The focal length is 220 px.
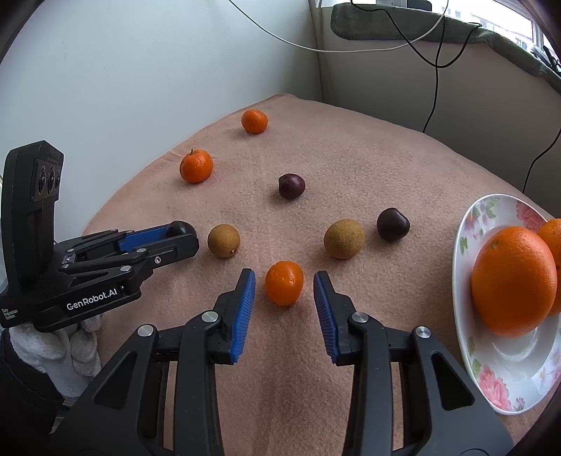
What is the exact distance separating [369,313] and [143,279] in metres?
0.141

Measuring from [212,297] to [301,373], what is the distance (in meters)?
0.080

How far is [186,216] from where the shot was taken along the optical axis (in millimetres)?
201

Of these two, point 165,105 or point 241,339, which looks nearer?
point 241,339

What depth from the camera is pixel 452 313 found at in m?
0.101

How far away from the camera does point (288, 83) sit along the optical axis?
0.379m

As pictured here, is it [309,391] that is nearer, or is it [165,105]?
[309,391]

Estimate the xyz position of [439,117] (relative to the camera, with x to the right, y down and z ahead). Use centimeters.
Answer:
(28.4, -18.7, 27.8)

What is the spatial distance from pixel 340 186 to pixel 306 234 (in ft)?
0.196

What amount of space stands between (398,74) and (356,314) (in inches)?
16.39

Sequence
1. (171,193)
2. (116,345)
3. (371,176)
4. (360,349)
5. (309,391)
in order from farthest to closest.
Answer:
(171,193)
(371,176)
(116,345)
(309,391)
(360,349)

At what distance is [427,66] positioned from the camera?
0.230m

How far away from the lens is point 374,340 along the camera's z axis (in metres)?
0.061

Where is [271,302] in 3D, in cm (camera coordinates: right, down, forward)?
(-0.6, 5.2, 13.4)

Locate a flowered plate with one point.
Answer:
(505, 368)

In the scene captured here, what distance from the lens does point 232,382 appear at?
0.102 m

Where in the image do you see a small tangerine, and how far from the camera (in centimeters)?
[284, 282], 12.3 centimeters

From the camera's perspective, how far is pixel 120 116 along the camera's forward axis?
0.663ft

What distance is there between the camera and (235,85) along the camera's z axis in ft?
1.005
